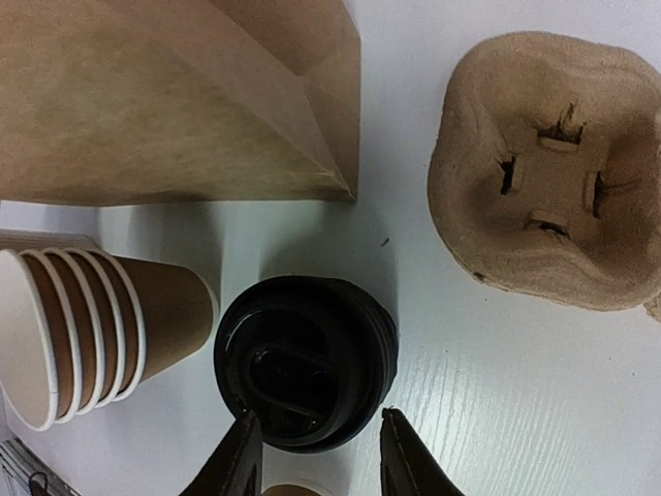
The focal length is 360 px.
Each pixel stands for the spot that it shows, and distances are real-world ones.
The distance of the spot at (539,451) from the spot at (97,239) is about 40.1 centimetres.
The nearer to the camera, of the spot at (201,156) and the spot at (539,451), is the spot at (201,156).
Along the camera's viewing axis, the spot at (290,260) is 23.1 centimetres out.
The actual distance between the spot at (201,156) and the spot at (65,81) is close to 6.4 centimetres.
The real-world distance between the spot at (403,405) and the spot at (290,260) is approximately 11.9 centimetres.
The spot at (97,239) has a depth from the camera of 29.3 centimetres.
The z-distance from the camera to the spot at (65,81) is 5.7 centimetres.
